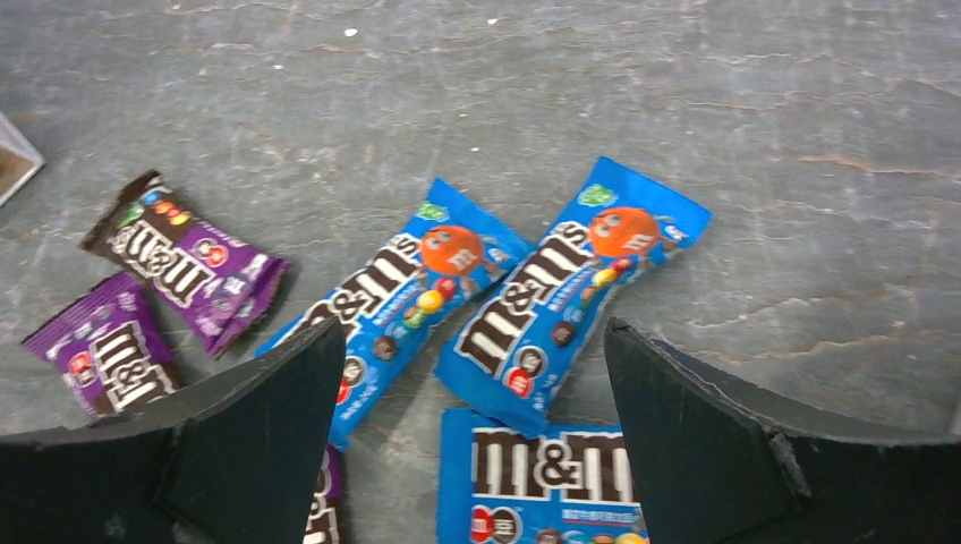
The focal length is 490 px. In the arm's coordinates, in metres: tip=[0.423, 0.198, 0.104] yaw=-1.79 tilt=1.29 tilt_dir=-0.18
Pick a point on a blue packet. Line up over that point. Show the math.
Blue packet: pixel (629, 221)
Where the gripper would land: (498, 372)
Error right in the image: about 0.063 m
Error up in the image: about 0.067 m
Image right, in the arm's axes = (cos(yaw), sin(yaw)) = (cos(-1.79), sin(-1.79)) = (-0.217, -0.976)
Image up, in the arm's axes = (-sin(yaw), cos(yaw)) = (0.976, -0.217)
Move = error right * image right + error up * image up = 0.063 * (-0.217, -0.976) + 0.067 * (0.976, -0.217) = (0.052, -0.076) m
Goal = tip + move = (0.423, 0.198) + (0.052, -0.076) = (0.475, 0.122) m
Length of the move = sqrt(0.052^2 + (-0.076)^2) = 0.092 m
Lined up before moving (within 0.02 m)? 0.092 >= 0.02, so no
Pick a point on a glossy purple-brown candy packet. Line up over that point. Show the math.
Glossy purple-brown candy packet: pixel (211, 274)
Where the gripper would land: (498, 372)
Error right in the image: about -0.153 m
Error up in the image: about 0.058 m
Image right, in the arm's axes = (cos(yaw), sin(yaw)) = (cos(-1.79), sin(-1.79)) = (-0.217, -0.976)
Image up, in the arm's axes = (-sin(yaw), cos(yaw)) = (0.976, -0.217)
Move = error right * image right + error up * image up = -0.153 * (-0.217, -0.976) + 0.058 * (0.976, -0.217) = (0.090, 0.137) m
Goal = tip + move = (0.423, 0.198) + (0.090, 0.137) = (0.513, 0.335) m
Length of the move = sqrt(0.090^2 + 0.137^2) = 0.164 m
Lined up before moving (within 0.02 m)? 0.164 >= 0.02, so no
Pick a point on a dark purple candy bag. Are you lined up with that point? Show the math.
Dark purple candy bag: pixel (98, 340)
Where the gripper would land: (498, 372)
Error right in the image: about -0.210 m
Error up in the image: about 0.024 m
Image right, in the arm's axes = (cos(yaw), sin(yaw)) = (cos(-1.79), sin(-1.79)) = (-0.217, -0.976)
Image up, in the arm's axes = (-sin(yaw), cos(yaw)) = (0.976, -0.217)
Move = error right * image right + error up * image up = -0.210 * (-0.217, -0.976) + 0.024 * (0.976, -0.217) = (0.069, 0.200) m
Goal = tip + move = (0.423, 0.198) + (0.069, 0.200) = (0.492, 0.398) m
Length of the move = sqrt(0.069^2 + 0.200^2) = 0.212 m
Lined up (within 0.02 m)? 0.212 >= 0.02, so no
